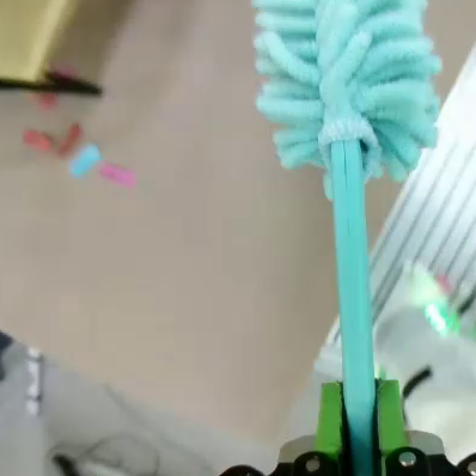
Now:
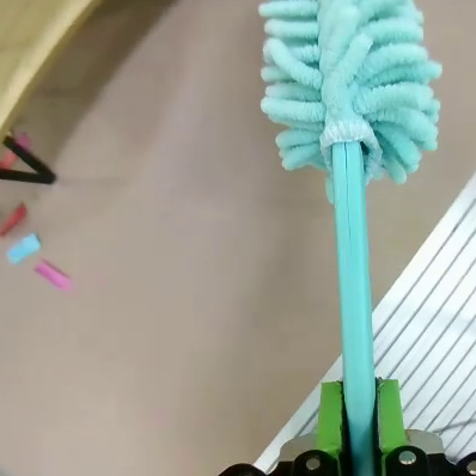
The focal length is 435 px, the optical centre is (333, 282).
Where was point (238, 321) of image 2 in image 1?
[301, 171]
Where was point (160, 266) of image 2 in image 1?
[218, 137]
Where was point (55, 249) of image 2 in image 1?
[116, 151]
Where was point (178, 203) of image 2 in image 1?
[222, 78]
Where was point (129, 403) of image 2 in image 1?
[212, 277]
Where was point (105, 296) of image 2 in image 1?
[171, 179]
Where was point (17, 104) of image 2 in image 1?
[54, 21]
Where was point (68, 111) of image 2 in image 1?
[101, 31]
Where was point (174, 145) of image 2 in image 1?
[206, 30]
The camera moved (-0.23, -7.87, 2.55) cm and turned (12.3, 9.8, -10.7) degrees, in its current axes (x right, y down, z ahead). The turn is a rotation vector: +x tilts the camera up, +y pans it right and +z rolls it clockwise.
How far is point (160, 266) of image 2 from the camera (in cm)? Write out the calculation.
In image 1: (218, 137)
Lens distortion: too large to triangulate
Depth ≈ 45.7 cm
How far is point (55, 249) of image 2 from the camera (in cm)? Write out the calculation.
In image 1: (116, 151)
Lens distortion: too large to triangulate
Depth ≈ 43.1 cm
